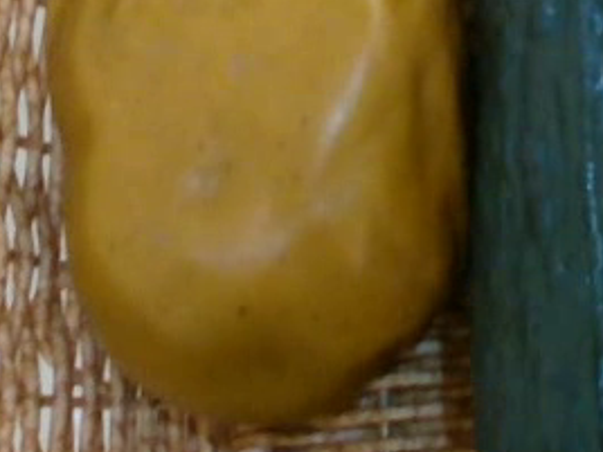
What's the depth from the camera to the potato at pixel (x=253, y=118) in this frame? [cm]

around 17.2 centimeters

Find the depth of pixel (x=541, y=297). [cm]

around 15.7 centimeters

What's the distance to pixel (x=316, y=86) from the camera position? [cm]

around 17.1 centimeters

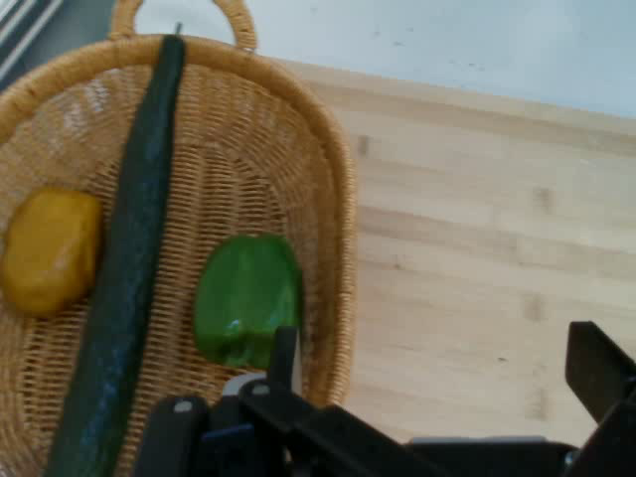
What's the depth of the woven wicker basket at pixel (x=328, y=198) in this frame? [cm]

around 43.7 centimeters

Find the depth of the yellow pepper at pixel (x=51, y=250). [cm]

around 37.5 centimeters

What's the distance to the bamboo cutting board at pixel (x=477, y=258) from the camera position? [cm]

around 47.9 centimeters

